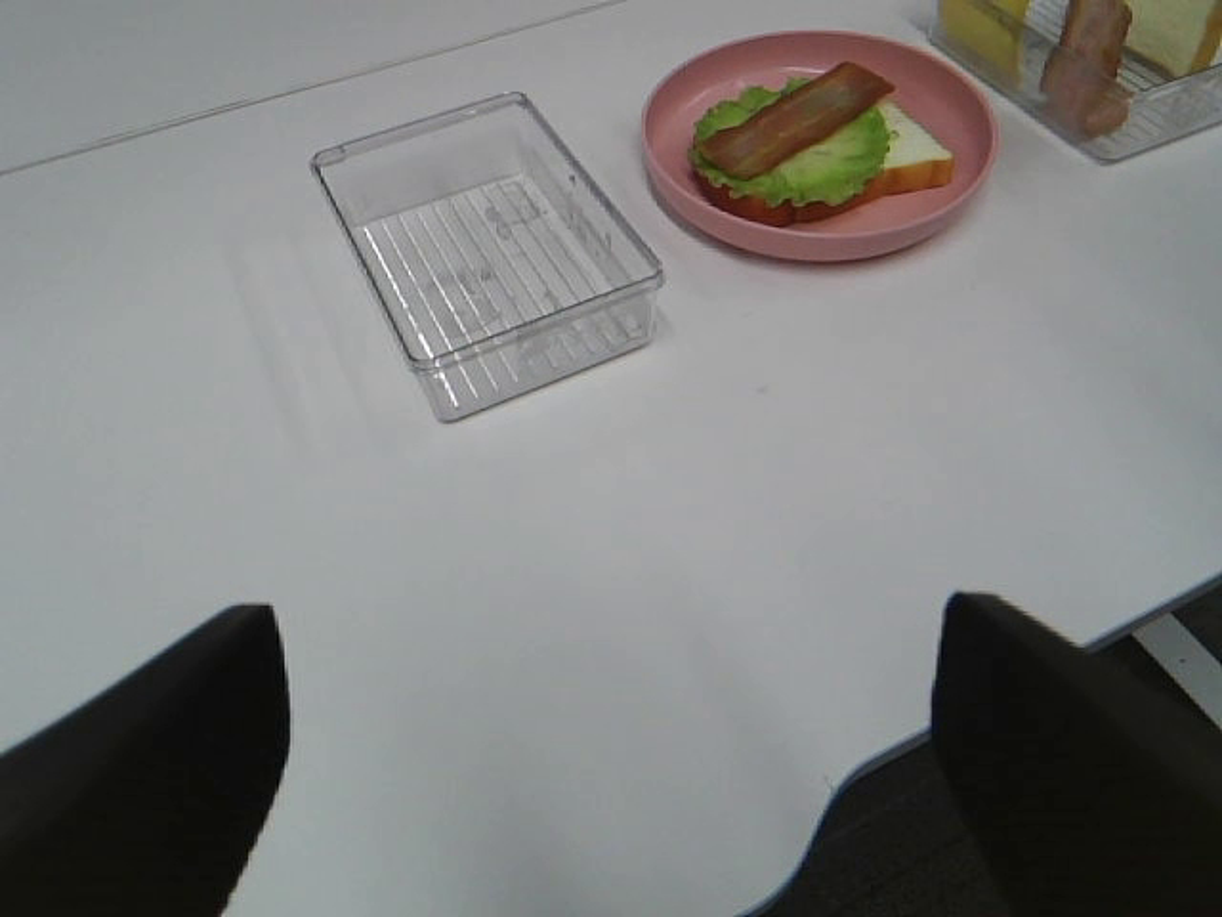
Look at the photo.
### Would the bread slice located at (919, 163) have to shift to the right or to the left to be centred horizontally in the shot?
left

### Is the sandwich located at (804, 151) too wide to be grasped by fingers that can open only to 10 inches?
no

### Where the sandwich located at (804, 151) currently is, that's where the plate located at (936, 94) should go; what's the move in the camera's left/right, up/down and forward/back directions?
left by 3.6 inches, down by 1.9 inches, back by 1.7 inches

